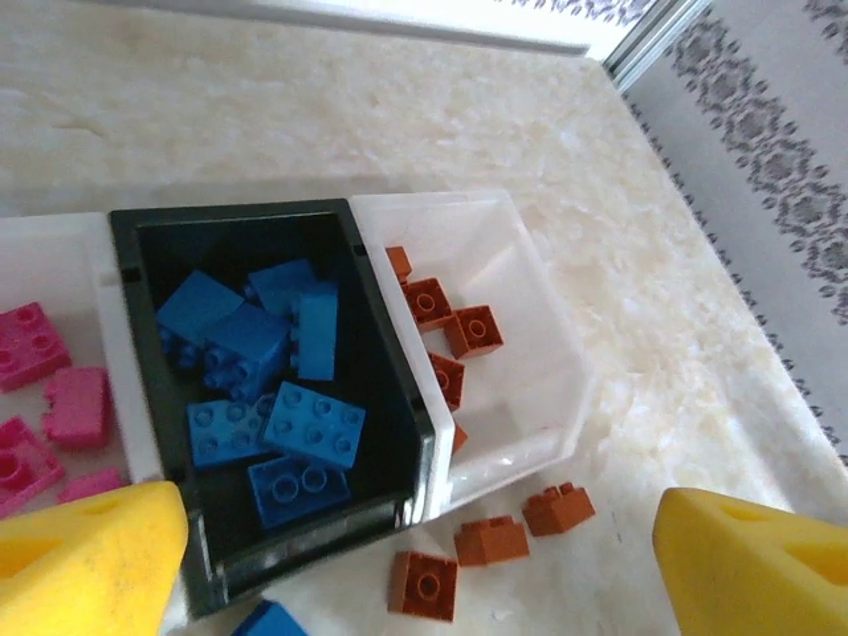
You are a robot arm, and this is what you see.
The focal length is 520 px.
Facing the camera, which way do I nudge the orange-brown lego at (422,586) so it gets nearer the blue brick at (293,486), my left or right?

right

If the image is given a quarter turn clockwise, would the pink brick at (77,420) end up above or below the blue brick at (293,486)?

above

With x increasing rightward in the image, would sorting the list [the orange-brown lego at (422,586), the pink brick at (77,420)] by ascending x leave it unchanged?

no

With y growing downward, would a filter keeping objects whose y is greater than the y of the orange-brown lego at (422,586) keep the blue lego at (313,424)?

no

